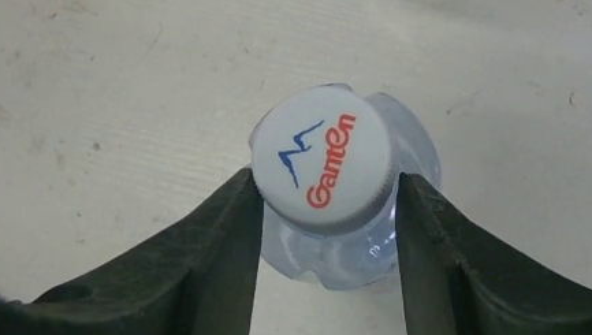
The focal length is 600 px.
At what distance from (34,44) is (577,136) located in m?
0.306

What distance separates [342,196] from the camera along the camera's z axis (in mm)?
121

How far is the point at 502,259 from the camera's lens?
8.9 cm

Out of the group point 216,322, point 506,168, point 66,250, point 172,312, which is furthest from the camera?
point 66,250

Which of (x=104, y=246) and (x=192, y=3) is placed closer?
(x=104, y=246)

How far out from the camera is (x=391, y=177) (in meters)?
0.122

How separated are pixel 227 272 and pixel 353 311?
0.207 m

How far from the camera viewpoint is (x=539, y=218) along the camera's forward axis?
0.294 metres

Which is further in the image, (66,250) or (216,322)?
(66,250)

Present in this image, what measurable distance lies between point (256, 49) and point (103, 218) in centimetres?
12.1

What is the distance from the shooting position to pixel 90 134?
332mm

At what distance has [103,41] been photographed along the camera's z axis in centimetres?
34.2

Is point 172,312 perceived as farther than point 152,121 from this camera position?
No

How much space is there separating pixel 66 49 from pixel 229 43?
9.4 centimetres

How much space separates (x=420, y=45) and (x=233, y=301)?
0.795ft

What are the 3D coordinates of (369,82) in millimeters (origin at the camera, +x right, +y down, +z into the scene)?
(40, -46, 319)

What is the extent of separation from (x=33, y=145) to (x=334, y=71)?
0.169 metres

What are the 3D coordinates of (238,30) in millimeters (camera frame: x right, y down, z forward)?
(-32, -78, 334)

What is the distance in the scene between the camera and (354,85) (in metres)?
0.319

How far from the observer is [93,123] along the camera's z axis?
33.3cm

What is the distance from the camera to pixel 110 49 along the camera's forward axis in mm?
341

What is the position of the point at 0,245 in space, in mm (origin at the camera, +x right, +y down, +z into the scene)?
(-154, 40, 326)

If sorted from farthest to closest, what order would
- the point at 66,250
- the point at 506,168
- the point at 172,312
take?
the point at 66,250, the point at 506,168, the point at 172,312
